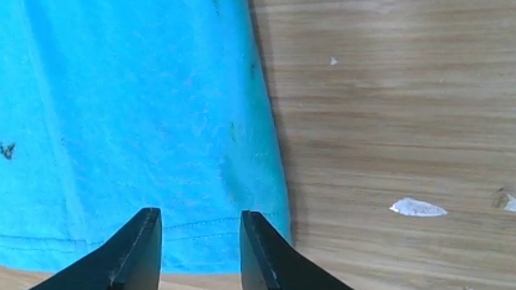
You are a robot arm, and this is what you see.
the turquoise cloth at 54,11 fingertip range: 13 cm
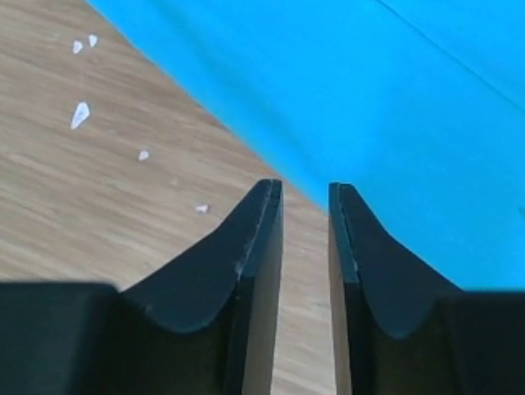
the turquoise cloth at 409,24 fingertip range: 21 cm
